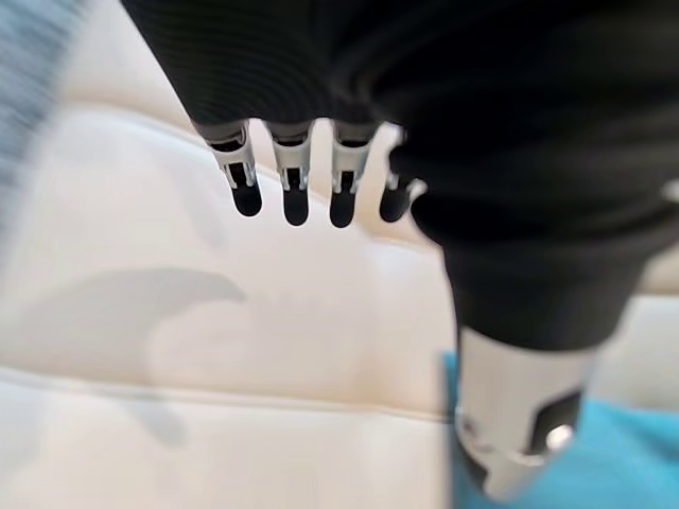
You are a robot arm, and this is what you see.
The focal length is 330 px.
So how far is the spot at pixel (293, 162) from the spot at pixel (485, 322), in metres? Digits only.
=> 0.118
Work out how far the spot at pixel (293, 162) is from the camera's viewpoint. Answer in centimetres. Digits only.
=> 15.6
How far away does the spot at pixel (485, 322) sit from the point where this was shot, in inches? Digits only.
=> 2.8
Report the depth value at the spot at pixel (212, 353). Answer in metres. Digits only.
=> 0.245
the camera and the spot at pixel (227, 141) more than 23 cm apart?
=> no
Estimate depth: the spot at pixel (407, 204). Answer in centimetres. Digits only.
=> 15.5
